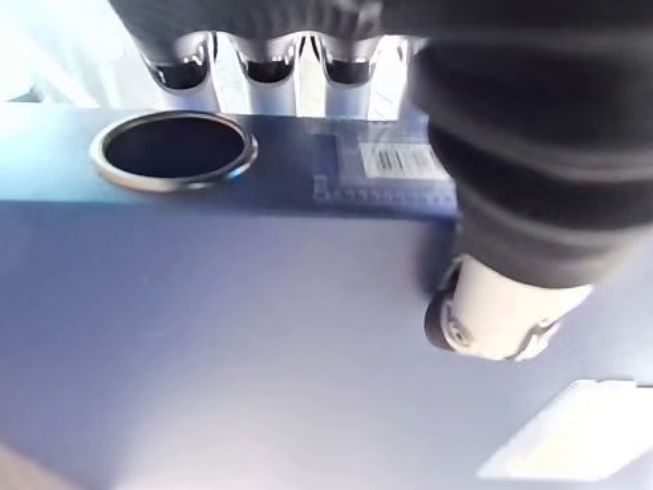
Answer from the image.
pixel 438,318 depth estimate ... 0.106 meters.
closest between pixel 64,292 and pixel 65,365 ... Pixel 64,292.
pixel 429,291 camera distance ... 0.107 meters.
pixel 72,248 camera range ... 0.101 meters.
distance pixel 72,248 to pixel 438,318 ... 0.095 meters.
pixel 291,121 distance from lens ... 0.112 meters.
